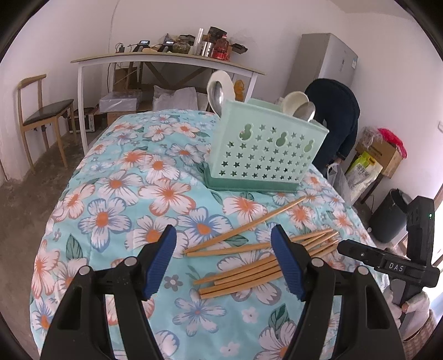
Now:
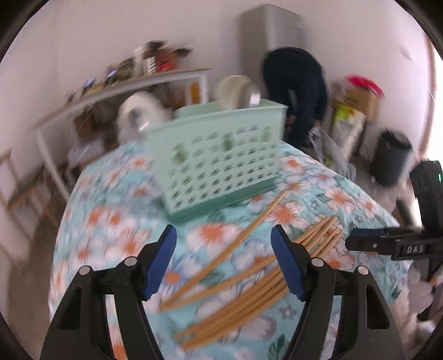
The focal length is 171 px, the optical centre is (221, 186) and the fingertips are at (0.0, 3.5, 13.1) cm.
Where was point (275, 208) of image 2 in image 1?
[294, 206]
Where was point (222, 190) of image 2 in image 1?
[259, 176]
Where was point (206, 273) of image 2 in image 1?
[232, 235]
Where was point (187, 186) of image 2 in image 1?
[236, 160]
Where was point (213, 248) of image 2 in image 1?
[242, 217]
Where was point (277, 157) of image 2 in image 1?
[307, 168]
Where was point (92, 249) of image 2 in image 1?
[126, 183]
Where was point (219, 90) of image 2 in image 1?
[285, 97]
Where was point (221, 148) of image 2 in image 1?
[274, 142]
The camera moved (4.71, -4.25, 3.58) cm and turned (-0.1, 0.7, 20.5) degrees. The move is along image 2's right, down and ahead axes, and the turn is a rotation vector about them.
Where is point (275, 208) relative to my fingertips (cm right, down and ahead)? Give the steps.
Match in image 1: (294, 206)
Lens distortion: small
With the camera's turn undone = (294, 206) rotated by (0.1, -0.7, -20.5) degrees = (294, 179)
Parallax in y = 179 − 208 = -29 px
Pixels from centre = 179 − 186 = -7 px
Depth = (focal length × move down − pixels from centre × move ahead) / parallax = (171 × (-4.25) − (-7) × 3.58) / (-29) = (-726.75 − (-25.06)) / (-29) = -701.69 / (-29) = 24.2 cm
Right of the camera ≈ 7.9 cm
Down from the camera ≈ 3.2 cm
Offset = (right, down, depth) − fingertips = (7.9, 3.2, 24.2) − (0.0, 3.5, 13.1) = (7.9, -0.3, 11.1) cm
Would closing now pinch that exact spot? no
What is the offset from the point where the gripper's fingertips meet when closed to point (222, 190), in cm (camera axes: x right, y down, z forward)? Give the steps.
Match in image 1: (259, 176)
Lens distortion: small
With the camera's turn undone = (259, 176) rotated by (0.1, -0.7, -20.5) degrees = (251, 163)
Parallax in x = 251 − 222 = 29 px
Pixels from centre = 251 − 221 = 30 px
Depth = (focal length × move right − pixels from centre × move ahead) / parallax = (171 × 4.71 − 30 × 3.58) / 29 = (805.41 − 107.4) / 29 = 698.01 / 29 = 24.1 cm
Right of the camera = (x − centre x) × depth / focal length = (222 − 221) × 24.1 / 171 = 0.1 cm
Down from the camera = (y − centre y) × depth / focal length = (190 − 186) × 24.1 / 171 = 0.6 cm
Offset = (right, down, depth) − fingertips = (0.1, 0.6, 24.1) − (0.0, 3.5, 13.1) = (0.1, -2.9, 11.0) cm
Would closing now pinch that exact spot? no
